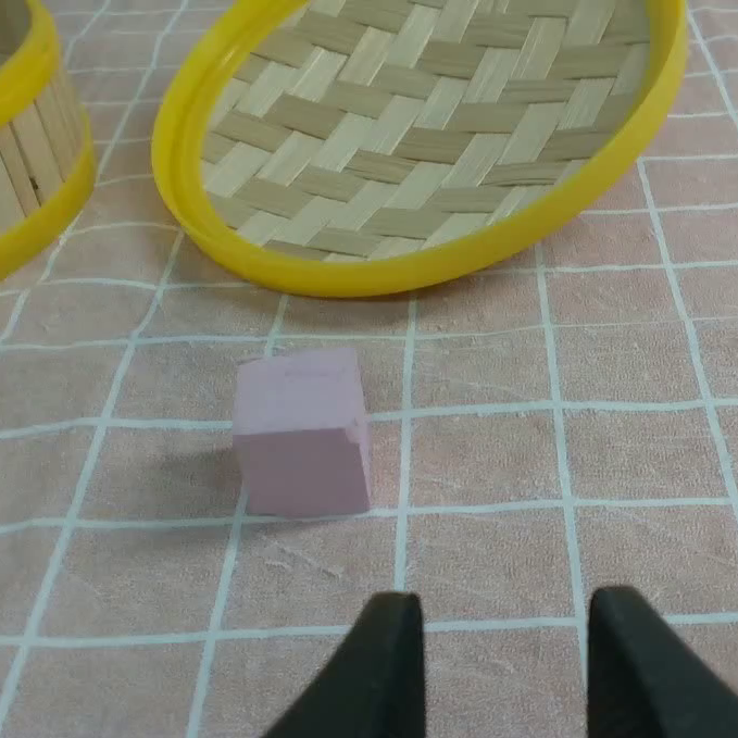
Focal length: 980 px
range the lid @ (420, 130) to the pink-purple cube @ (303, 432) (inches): 8
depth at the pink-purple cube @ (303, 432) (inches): 10
